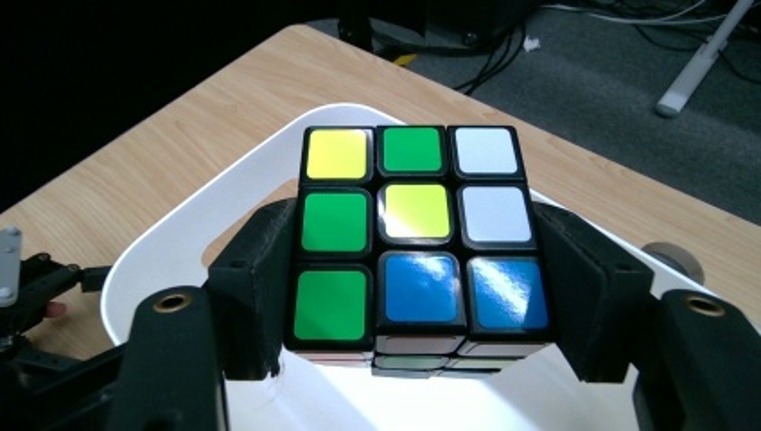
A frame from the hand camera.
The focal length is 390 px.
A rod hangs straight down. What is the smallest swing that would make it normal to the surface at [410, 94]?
0°
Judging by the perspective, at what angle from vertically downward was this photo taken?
33°
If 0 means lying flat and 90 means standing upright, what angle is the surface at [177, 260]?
87°
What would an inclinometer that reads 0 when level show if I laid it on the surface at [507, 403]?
3°
